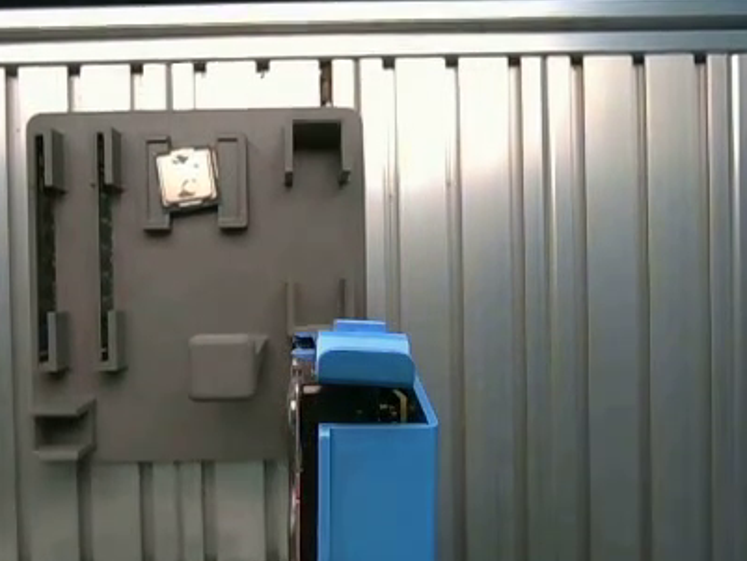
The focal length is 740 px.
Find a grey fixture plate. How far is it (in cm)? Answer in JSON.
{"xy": [196, 284], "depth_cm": 45.6}
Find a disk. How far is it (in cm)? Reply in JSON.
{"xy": [373, 470], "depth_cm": 11.8}
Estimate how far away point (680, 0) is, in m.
0.461
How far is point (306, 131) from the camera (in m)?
0.445
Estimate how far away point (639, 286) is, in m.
0.467
